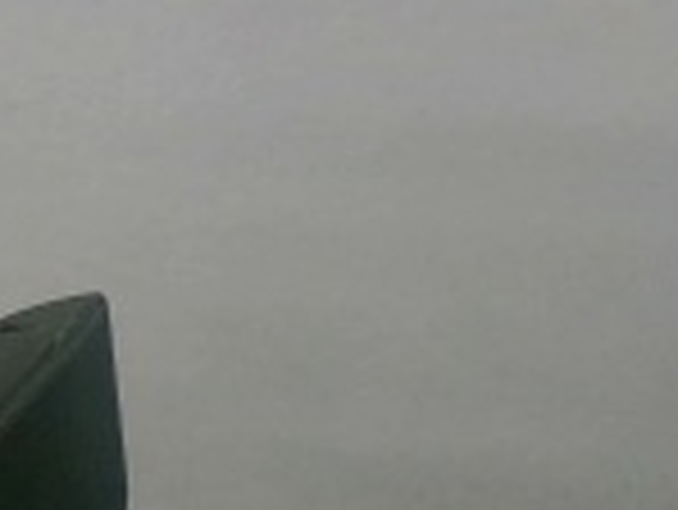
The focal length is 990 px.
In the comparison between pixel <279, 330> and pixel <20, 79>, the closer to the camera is pixel <279, 330>.
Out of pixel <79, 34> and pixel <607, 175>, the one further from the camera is pixel <79, 34>.
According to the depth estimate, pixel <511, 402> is 14 cm from the camera.
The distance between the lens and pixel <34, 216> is 17 cm.
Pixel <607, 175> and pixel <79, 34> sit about 10 cm from each other.
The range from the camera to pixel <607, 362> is 14 cm.
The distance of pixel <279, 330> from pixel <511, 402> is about 4 cm.
